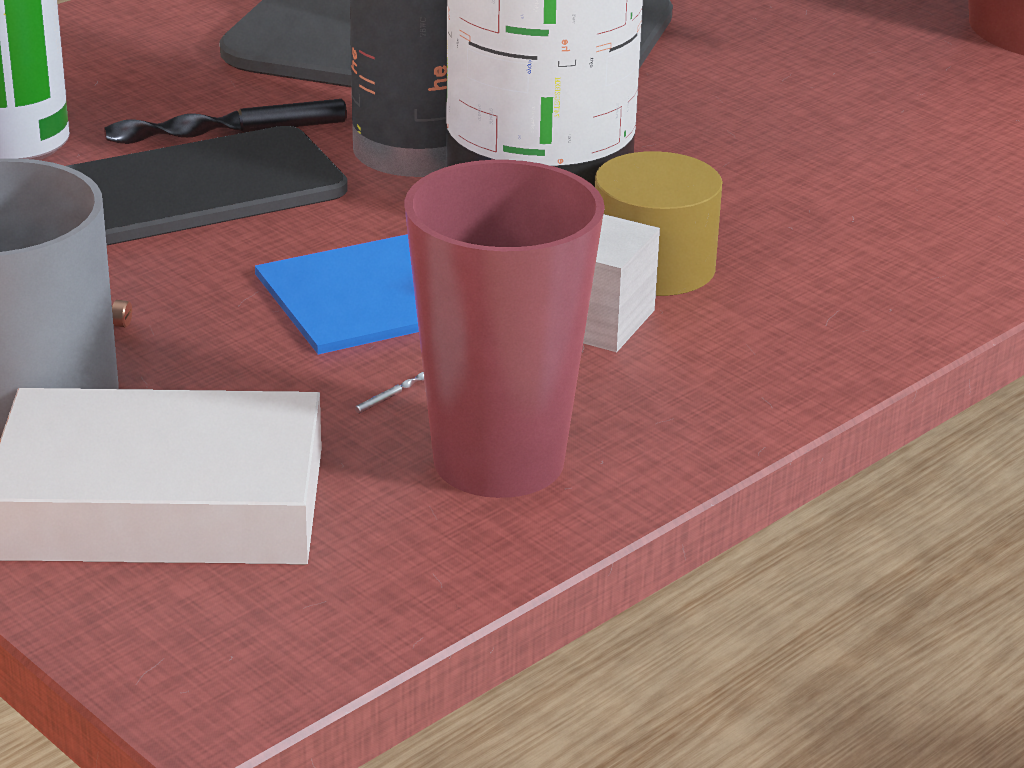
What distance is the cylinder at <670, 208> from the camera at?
The cylinder at <670, 208> sits about 0.943 m away.

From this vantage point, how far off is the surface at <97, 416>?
About 0.823 m from the camera.

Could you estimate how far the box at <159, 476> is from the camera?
0.790 m.

